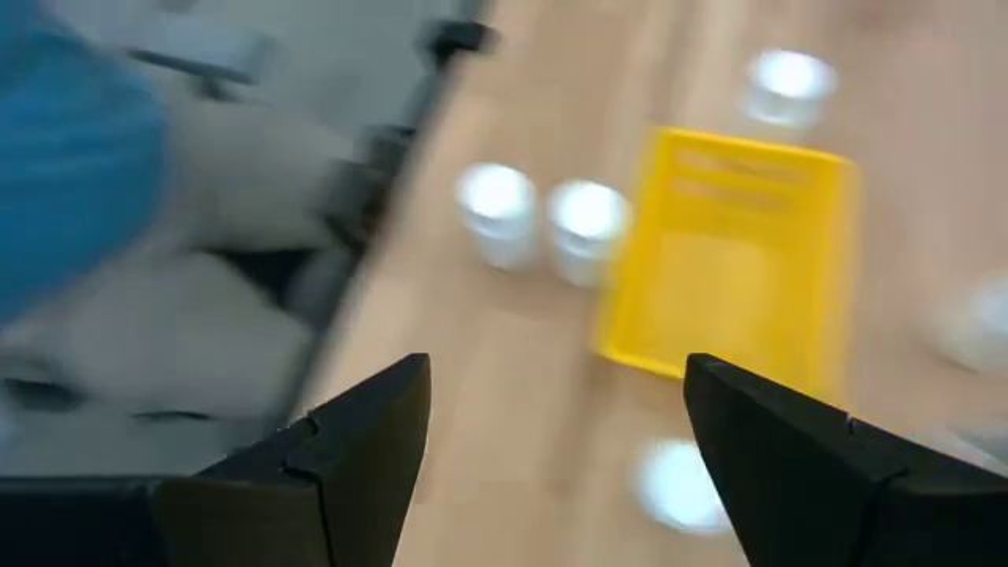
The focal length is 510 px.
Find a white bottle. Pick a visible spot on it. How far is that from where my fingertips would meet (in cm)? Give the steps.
Where the fingertips would meet: at (555, 372), depth ~ 10.9 cm
White bottle: at (495, 186), depth ~ 29.9 cm
Forward = object depth - fingertip depth = 29.9 - 10.9 = 19.0 cm
Right of the fingertips ~ -1.7 cm
Down from the fingertips ~ -7.6 cm
Distance = sqrt(forward**2 + right**2 + down**2) = sqrt(19.0**2 + (-1.7)**2 + (-7.6)**2) = 20.5 cm
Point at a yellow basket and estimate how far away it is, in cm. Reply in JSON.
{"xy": [733, 274], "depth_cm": 33.3}
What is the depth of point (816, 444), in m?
0.066
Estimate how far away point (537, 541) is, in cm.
29.2
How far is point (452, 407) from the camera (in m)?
0.327
